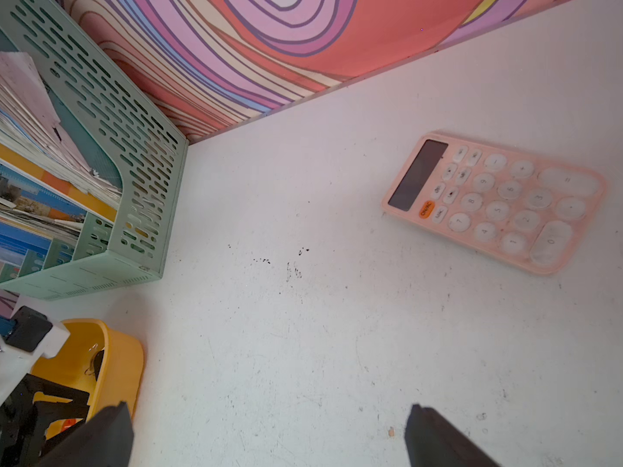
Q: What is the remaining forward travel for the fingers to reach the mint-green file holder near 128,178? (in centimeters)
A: ~35.7 cm.
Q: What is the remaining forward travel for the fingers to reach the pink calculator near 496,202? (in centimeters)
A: ~17.4 cm.
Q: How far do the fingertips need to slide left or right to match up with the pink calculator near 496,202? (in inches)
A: Right: 7.2 in.
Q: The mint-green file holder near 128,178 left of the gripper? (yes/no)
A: Yes.
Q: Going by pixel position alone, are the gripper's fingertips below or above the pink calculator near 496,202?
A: Below.
